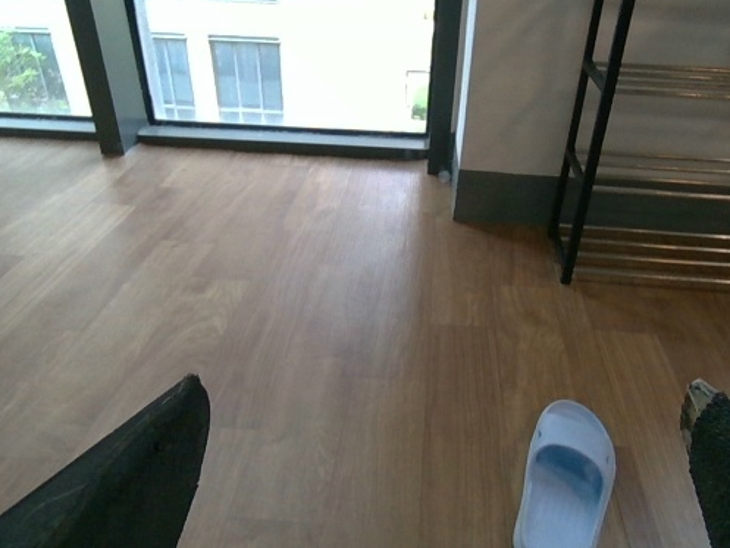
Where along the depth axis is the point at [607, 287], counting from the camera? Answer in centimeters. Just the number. 102.2
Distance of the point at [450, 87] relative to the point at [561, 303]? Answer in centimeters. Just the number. 66.7
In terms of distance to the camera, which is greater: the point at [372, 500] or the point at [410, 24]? point at [410, 24]
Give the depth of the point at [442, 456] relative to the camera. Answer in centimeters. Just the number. 71.8
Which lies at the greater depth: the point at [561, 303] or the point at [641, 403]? point at [561, 303]
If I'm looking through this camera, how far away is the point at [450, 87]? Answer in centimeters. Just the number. 140.1
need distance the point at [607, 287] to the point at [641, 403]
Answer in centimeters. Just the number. 29.0
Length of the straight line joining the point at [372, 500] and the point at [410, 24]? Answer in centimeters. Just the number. 124.4
